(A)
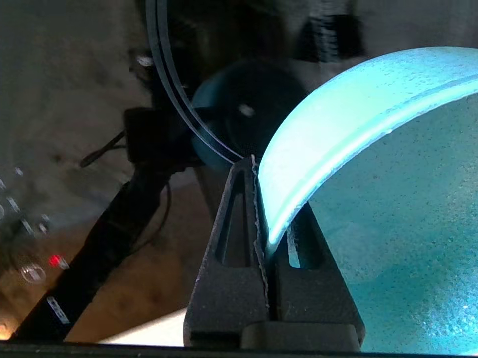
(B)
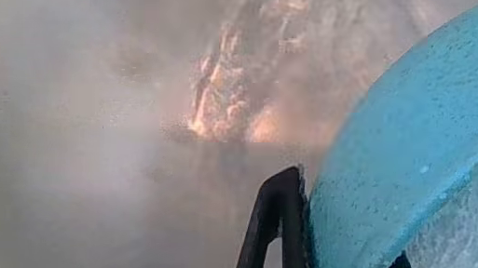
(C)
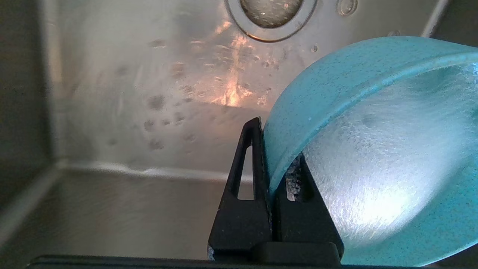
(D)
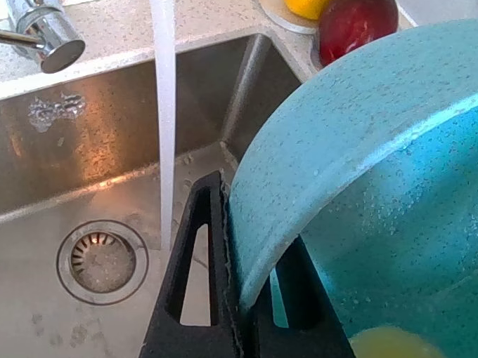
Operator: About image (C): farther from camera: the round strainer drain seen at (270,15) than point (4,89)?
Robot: Yes.
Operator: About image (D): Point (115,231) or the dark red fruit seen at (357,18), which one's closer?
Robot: In the depth comparison of the dark red fruit seen at (357,18) and point (115,231), the closer one is the dark red fruit seen at (357,18).
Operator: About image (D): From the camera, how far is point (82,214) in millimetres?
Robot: Seen from the camera, point (82,214) lies at a depth of 594 millimeters.
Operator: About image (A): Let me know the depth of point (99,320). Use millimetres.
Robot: The camera's distance to point (99,320) comes out to 215 millimeters.
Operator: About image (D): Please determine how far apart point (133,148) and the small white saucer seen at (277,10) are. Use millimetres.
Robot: The Euclidean distance from point (133,148) to the small white saucer seen at (277,10) measures 246 millimeters.
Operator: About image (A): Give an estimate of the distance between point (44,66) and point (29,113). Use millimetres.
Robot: Straight-line distance, point (44,66) to point (29,113): 26 millimeters.
